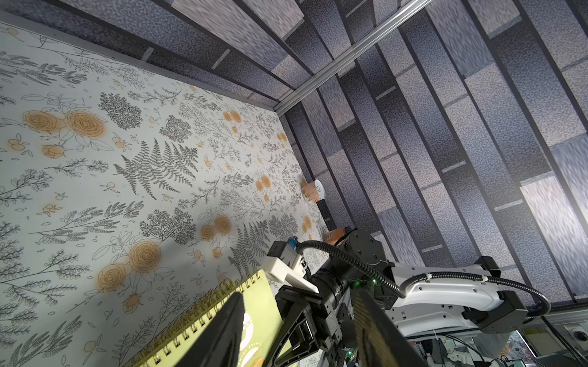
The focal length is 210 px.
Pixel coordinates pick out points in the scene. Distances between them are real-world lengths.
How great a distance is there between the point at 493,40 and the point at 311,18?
56.6 centimetres

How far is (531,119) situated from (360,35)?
1.925 ft

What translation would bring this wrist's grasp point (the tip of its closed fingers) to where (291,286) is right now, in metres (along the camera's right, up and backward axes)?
(-0.008, -0.093, -0.208)

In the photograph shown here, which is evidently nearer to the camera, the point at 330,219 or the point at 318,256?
the point at 318,256

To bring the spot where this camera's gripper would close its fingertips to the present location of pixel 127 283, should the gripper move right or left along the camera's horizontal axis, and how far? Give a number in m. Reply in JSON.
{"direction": "left", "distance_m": 0.216}

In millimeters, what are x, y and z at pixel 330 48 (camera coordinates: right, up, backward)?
(121, 450, -742)

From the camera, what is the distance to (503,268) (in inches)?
26.91

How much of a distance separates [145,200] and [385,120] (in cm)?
77.3

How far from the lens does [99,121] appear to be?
0.307 meters

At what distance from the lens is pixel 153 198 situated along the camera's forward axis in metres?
0.329

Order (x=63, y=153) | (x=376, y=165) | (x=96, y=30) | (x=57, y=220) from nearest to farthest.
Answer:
(x=57, y=220) < (x=63, y=153) < (x=96, y=30) < (x=376, y=165)

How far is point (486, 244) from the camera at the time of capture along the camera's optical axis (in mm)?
696

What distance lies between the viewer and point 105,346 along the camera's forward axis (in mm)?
225

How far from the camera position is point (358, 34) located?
2.410 ft

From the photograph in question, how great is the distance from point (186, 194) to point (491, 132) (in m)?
0.887

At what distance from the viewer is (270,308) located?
25.2cm

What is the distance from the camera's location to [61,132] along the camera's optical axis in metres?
0.265

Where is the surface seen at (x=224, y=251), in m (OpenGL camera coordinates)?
(-0.140, -0.126, -0.399)

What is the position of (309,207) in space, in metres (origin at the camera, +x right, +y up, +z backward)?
(0.047, -0.091, -0.792)

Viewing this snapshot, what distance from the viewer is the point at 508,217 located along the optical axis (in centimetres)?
66.4

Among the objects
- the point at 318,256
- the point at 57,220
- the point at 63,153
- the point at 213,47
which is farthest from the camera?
the point at 318,256

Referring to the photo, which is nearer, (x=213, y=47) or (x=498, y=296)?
(x=498, y=296)

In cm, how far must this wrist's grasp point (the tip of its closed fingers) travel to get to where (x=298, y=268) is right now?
21.3

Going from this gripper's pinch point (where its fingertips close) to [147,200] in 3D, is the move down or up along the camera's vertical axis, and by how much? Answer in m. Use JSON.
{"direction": "up", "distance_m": 0.024}

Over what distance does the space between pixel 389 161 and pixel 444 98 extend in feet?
0.843

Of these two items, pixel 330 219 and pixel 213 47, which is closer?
pixel 213 47

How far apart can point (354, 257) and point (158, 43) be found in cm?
54.1
